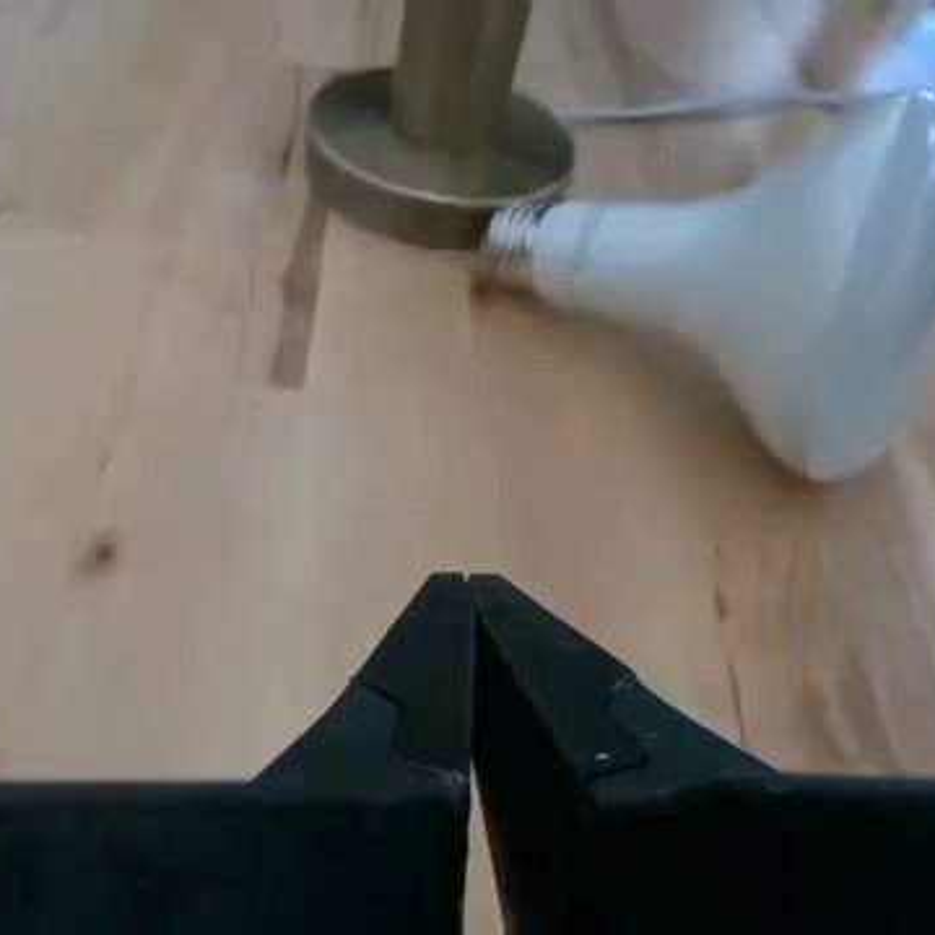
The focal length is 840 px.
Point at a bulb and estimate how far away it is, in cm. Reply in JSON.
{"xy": [788, 274], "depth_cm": 20.1}
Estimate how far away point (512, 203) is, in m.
0.27
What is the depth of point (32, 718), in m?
0.16
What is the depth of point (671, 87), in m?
0.39
